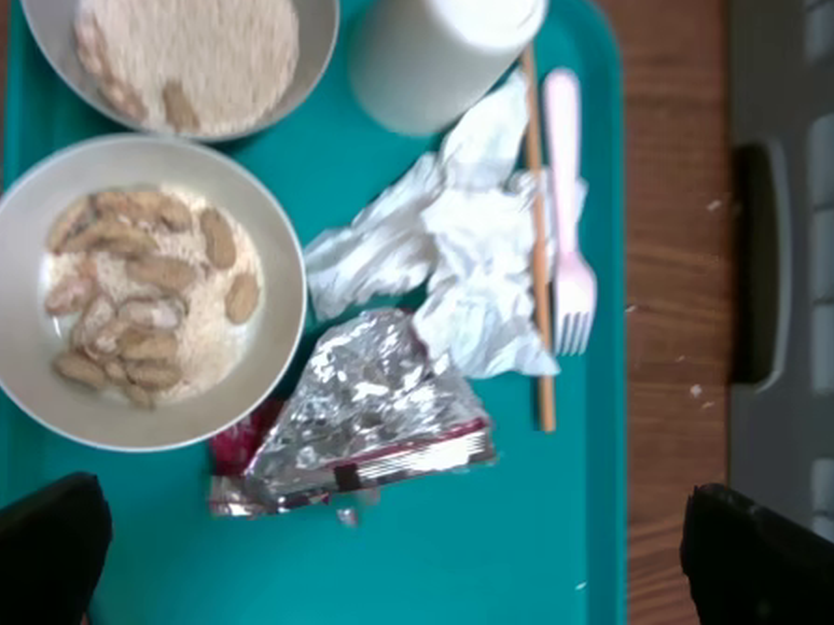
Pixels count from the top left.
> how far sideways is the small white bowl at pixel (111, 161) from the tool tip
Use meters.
Left by 0.111m.
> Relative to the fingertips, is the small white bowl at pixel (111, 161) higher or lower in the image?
Higher.
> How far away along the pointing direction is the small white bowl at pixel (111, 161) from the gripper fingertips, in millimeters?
Approximately 162mm.
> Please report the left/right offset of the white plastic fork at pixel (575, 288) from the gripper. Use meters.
Right by 0.096m.
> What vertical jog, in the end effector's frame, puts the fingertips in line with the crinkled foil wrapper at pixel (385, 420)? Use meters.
Down by 0.094m.
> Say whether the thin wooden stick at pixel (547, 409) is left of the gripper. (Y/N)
N.
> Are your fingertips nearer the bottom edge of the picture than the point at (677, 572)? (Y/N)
N.
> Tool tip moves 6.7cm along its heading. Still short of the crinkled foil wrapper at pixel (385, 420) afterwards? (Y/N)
Y.
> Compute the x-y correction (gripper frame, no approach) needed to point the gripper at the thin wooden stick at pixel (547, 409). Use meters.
Right by 0.079m, down by 0.125m.
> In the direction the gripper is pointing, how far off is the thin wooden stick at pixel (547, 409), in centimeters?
Approximately 19.0cm.
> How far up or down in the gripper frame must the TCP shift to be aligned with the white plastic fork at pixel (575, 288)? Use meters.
Down by 0.071m.
